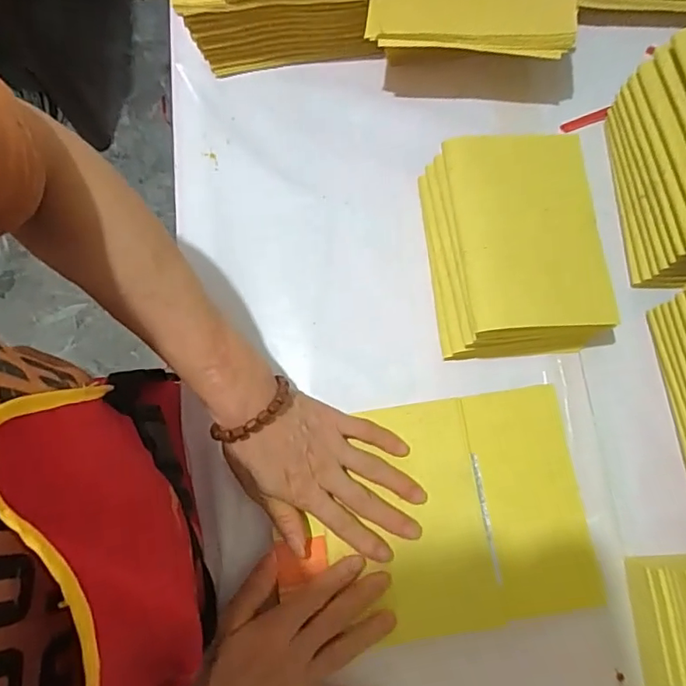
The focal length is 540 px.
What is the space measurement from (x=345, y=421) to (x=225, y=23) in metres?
0.359

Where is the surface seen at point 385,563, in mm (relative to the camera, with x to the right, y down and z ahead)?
(30, 156, 380)

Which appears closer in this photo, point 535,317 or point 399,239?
point 535,317

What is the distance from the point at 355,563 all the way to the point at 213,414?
0.480ft

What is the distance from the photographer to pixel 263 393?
14.00 inches

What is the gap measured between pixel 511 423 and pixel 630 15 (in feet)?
1.362

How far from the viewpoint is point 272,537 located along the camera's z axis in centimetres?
38.9

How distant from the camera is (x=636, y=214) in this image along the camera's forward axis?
0.447 metres

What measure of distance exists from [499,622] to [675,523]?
6.04 inches

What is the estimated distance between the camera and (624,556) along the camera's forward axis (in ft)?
1.298

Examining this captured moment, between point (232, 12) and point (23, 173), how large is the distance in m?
0.297

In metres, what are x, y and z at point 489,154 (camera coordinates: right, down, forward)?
(0.116, -0.149, 0.423)

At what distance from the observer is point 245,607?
0.357 metres

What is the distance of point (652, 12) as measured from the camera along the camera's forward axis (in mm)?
509

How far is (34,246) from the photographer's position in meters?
0.322

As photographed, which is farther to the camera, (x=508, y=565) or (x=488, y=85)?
(x=488, y=85)

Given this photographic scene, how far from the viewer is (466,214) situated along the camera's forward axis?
1.385ft

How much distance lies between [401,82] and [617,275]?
0.273 metres

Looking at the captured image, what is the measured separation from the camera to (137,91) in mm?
1649

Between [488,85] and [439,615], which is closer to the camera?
[439,615]

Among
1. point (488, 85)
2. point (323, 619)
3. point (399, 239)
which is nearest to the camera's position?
point (323, 619)

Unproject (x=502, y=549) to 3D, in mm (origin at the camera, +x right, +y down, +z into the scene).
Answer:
(116, 149, 387)

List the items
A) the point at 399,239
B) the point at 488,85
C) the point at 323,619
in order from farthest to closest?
the point at 488,85 > the point at 399,239 > the point at 323,619
